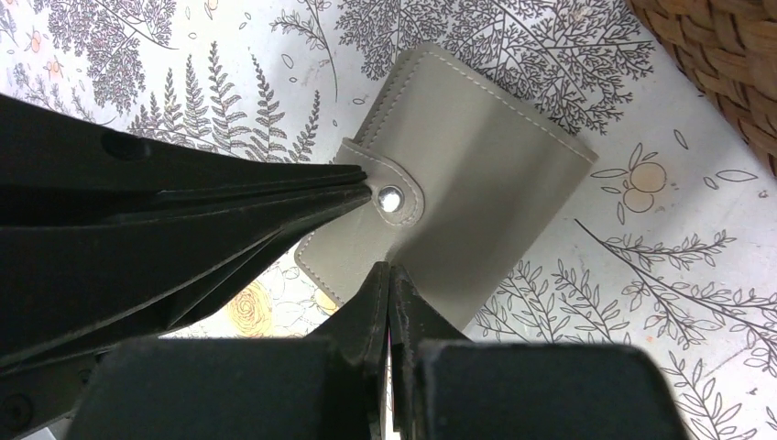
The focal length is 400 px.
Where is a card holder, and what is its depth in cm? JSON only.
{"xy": [457, 150], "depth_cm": 13.9}
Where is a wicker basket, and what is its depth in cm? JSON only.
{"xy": [716, 34], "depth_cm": 8.2}
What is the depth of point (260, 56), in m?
0.189
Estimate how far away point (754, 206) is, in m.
0.115
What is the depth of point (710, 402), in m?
0.125
